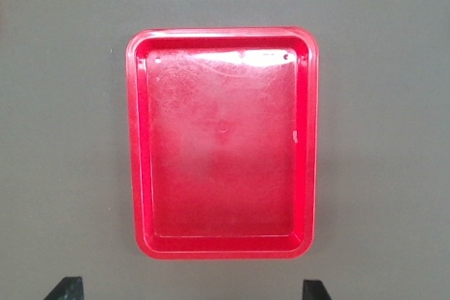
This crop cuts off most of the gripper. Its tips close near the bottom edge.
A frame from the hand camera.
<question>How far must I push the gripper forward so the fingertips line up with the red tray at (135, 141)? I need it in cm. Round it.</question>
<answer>Close to 37 centimetres.</answer>
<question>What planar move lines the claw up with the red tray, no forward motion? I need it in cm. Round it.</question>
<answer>About 11 centimetres to the left and 3 centimetres up.</answer>
